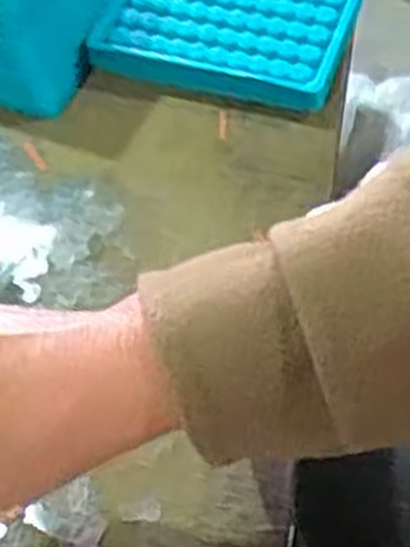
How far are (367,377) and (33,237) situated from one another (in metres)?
0.23

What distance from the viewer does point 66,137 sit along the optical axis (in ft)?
1.73

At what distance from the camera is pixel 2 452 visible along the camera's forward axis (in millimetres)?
287

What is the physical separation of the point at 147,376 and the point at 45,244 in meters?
0.20

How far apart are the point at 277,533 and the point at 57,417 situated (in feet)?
0.45

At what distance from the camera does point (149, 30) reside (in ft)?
1.80

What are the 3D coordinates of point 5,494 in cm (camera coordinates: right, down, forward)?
(-6.2, 6.8, 29.1)

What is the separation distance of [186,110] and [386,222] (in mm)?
254

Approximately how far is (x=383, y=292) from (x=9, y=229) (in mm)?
244

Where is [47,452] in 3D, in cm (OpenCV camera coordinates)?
(-4.8, 5.4, 28.9)

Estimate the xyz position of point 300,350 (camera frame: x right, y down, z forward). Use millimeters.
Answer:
(29, 24, 292)

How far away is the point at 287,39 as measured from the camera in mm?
541

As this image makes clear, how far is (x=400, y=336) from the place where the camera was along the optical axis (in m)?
0.29

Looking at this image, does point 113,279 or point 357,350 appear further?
point 113,279

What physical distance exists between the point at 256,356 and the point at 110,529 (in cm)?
13.6

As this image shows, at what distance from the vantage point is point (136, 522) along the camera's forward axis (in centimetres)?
38.8

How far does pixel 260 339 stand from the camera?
29.2 cm

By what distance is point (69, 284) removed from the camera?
464mm

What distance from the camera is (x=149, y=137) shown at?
20.57 inches
